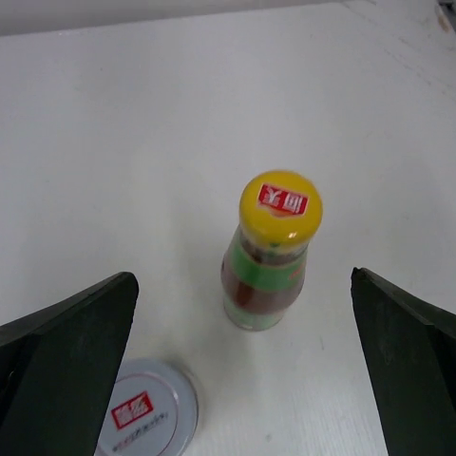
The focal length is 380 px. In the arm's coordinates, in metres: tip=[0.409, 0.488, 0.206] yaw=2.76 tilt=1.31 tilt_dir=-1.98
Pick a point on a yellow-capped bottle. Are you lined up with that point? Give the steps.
Yellow-capped bottle: pixel (271, 256)
Where the gripper would land if lowered straight down: (230, 343)
Error right in the image ≈ 0.011 m
Error up in the image ≈ 0.012 m
Image right, in the arm's axes = (cos(yaw), sin(yaw)) = (cos(2.76), sin(2.76)) = (-0.928, 0.372)
Image up, in the arm's axes = (-sin(yaw), cos(yaw)) = (-0.372, -0.928)
Move = error right × image right + error up × image up = 0.011 × (-0.928, 0.372) + 0.012 × (-0.372, -0.928) = (-0.015, -0.007) m
Target = tip + move = (0.409, 0.488) + (-0.015, -0.007) = (0.394, 0.481) m
Distance to move = √((-0.015)² + (-0.007)²) = 0.017 m
Lined up (within 0.02 m)? 0.017 < 0.02, so yes
